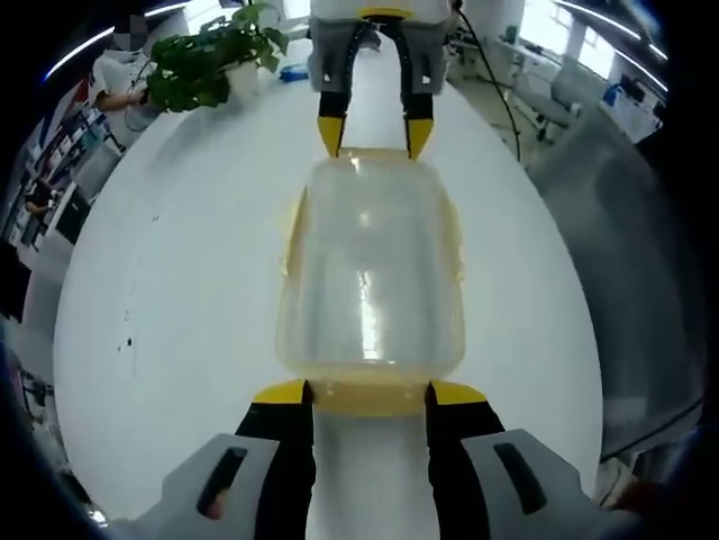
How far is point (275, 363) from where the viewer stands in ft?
0.615

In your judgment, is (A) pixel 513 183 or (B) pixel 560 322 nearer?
(B) pixel 560 322

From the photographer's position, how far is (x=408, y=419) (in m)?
0.164

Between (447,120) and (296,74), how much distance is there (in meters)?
0.442

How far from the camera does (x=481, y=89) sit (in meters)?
2.010

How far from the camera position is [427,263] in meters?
0.197

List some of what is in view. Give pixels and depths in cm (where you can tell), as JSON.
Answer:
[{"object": "white table", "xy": [180, 293], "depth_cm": 21.9}, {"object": "clear plastic container", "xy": [371, 270]}, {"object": "potted plant", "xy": [208, 56]}]

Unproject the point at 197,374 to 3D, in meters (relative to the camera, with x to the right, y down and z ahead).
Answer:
(-0.173, 0.106, 0.179)

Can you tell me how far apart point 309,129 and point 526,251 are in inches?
14.40

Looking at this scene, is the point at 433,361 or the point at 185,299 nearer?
the point at 433,361

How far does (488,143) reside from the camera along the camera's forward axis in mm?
318

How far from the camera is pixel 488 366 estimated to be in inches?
7.07

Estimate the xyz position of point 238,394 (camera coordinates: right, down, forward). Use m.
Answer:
(-0.117, 0.114, 0.174)

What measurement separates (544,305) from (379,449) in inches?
8.42

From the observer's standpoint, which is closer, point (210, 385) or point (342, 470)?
point (342, 470)

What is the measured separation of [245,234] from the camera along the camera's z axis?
9.79 inches

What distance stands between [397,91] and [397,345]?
0.500m

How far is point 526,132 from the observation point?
1.593 metres
